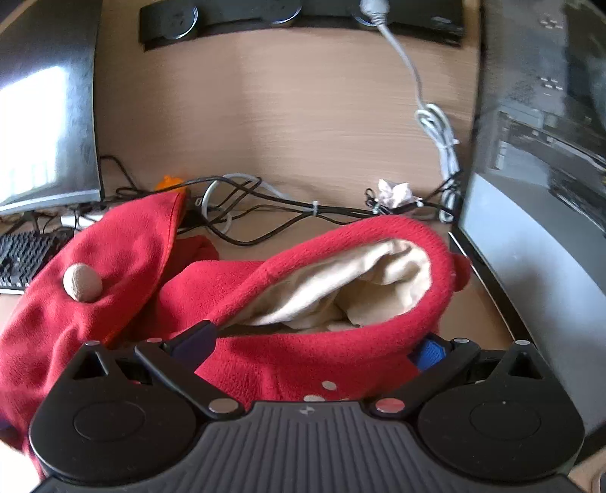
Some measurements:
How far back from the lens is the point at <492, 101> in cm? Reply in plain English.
The point at <492, 101> sits about 23.0cm away.
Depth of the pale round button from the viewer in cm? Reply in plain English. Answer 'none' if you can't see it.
Its depth is about 19.9cm.
